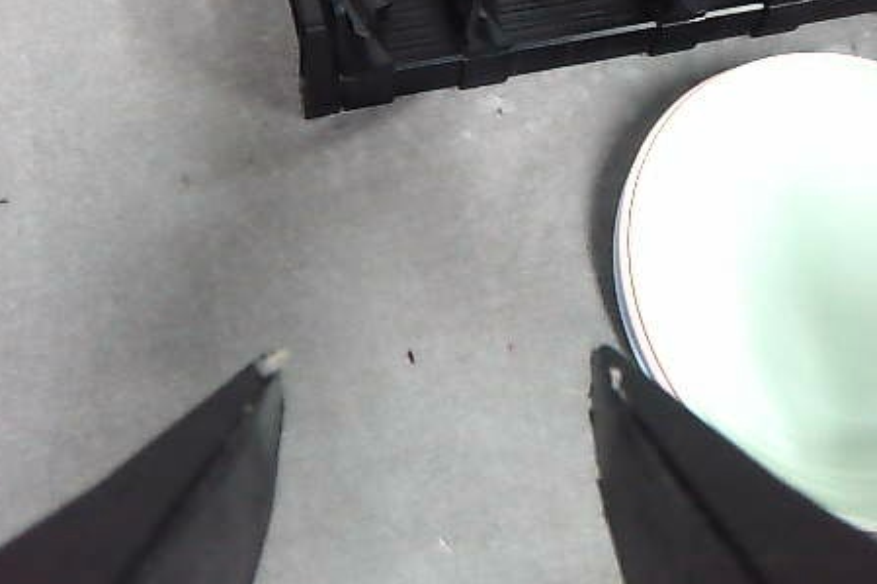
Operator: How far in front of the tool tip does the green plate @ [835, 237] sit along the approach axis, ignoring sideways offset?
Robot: 27.7 centimetres
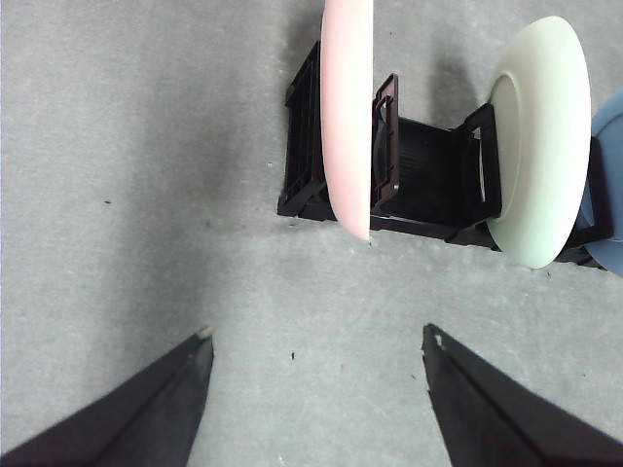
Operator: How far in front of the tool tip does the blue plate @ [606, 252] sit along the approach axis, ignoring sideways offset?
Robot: 29.4 centimetres
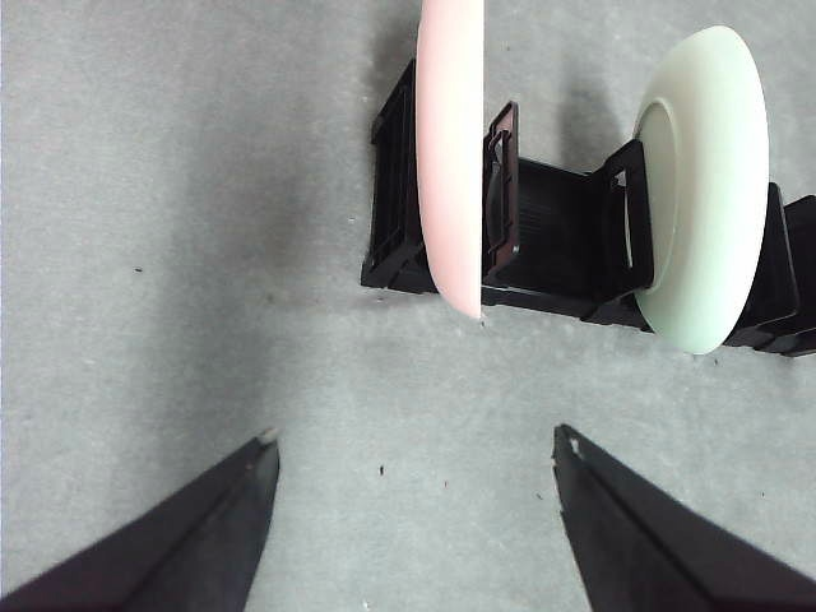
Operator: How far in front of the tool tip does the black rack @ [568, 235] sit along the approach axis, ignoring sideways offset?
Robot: 32.9 centimetres
